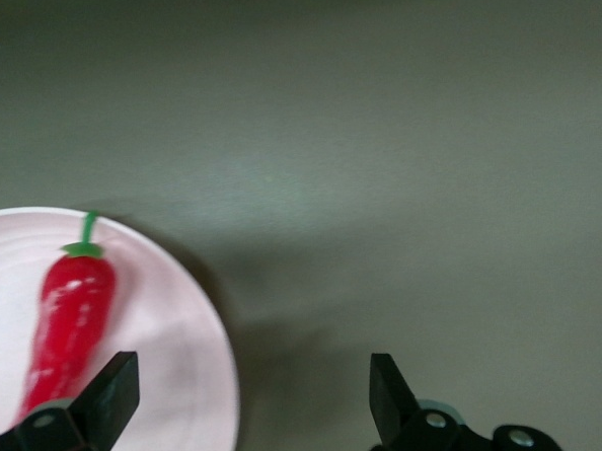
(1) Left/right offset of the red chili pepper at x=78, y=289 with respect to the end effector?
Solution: left 8.5 centimeters
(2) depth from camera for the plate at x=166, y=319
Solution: 21.1 centimeters
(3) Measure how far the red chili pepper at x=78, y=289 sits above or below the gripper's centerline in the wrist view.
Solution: up 2.4 centimeters
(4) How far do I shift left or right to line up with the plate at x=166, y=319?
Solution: left 5.1 centimeters
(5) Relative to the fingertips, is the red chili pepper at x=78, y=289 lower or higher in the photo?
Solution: higher
